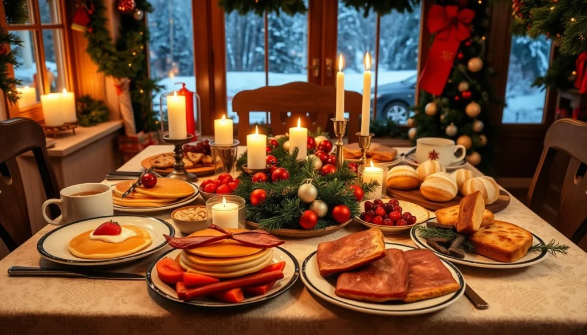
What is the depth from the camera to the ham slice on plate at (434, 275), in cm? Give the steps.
Edges: (407, 285), (460, 285)
Real size parallel to the image plane ~ 9.5 cm
Apparent size = 460 - 407 = 53 px
Focal length ~ 520 px
Distance = focal length * real size / apparent size = 520 * 9.5 / 53 = 93.2 cm
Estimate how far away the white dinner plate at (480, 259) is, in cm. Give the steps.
Edges: (409, 235), (547, 255)
Real size parallel to the image plane ~ 28.1 cm
Apparent size = sqrt((547 - 409)**2 + (255 - 235)**2) = 139 px
Distance = focal length * real size / apparent size = 520 * 28.1 / 139 = 105.1 cm
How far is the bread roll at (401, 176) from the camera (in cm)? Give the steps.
Edges: (386, 179), (420, 179)
Real size parallel to the image plane ~ 10.0 cm
Apparent size = 420 - 386 = 34 px
Distance = focal length * real size / apparent size = 520 * 10.0 / 34 = 152.9 cm
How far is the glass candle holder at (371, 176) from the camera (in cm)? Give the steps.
Edges: (371, 160), (371, 199)
Real size parallel to the image plane ~ 10.9 cm
Apparent size = 199 - 160 = 39 px
Distance = focal length * real size / apparent size = 520 * 10.9 / 39 = 145.3 cm
